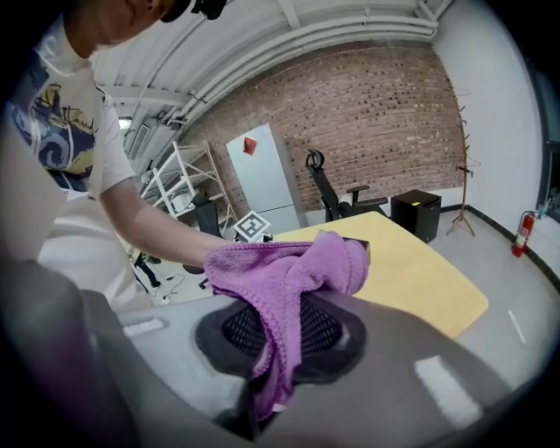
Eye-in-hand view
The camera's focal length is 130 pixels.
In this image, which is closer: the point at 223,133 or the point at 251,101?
The point at 251,101
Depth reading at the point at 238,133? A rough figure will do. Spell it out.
Five feet
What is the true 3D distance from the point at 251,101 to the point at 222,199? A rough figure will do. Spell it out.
Five feet
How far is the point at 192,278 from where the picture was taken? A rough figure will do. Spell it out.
Five feet
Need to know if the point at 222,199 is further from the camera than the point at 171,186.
No
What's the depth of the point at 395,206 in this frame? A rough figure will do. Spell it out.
Three feet
